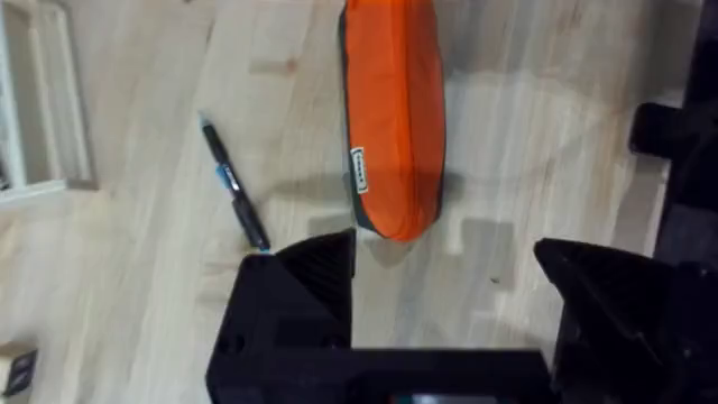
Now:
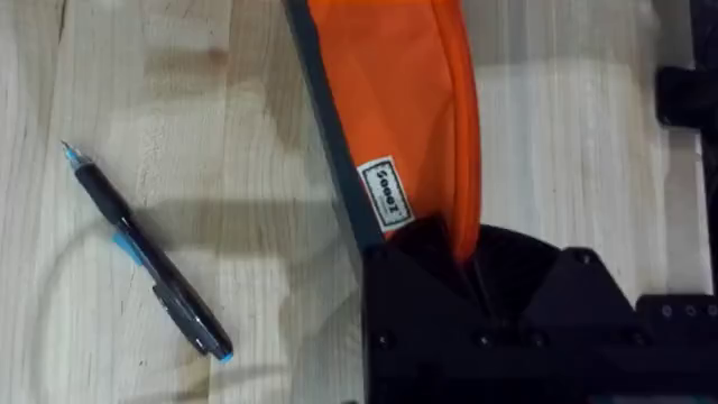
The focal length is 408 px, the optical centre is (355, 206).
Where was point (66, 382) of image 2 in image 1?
[182, 244]
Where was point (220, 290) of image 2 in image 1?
[269, 211]
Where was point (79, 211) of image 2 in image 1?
[201, 151]
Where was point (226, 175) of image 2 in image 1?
[284, 142]
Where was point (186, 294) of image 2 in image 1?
[249, 210]
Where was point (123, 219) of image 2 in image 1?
[223, 160]
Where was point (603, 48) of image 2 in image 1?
[590, 81]
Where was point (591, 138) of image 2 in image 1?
[560, 153]
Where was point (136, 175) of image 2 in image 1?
[233, 135]
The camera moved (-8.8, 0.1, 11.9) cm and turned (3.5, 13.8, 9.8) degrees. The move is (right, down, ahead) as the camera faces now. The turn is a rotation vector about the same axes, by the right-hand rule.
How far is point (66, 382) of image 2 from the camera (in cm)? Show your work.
Same point in image 1: (182, 244)
Lens distortion: small
Without the rotation = (182, 244) rotated by (-3.5, -13.8, -9.8) degrees = (61, 320)
Parallax in y = 320 - 382 = -62 px
Pixels from centre = 320 - 206 = 114 px
Depth = (focal length · move down - pixels from centre · move ahead) / parallax = (408 · 0.1 - 114 · 11.9) / (-62) = (40.8 - 1356.6) / (-62) = -1315.8 / (-62) = 21.2 cm
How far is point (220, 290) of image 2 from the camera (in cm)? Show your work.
Same point in image 1: (269, 211)
Lens distortion: small
Without the rotation = (269, 211) rotated by (-3.5, -13.8, -9.8) degrees = (163, 262)
Parallax in x = 163 - 220 = -57 px
Pixels from centre = 163 - 355 = -192 px
Depth = (focal length · move right - pixels from centre · move ahead) / parallax = (408 · (-8.8) - (-192) · 11.9) / (-57) = (-3590.4 - (-2284.8)) / (-57) = -1305.6 / (-57) = 22.9 cm
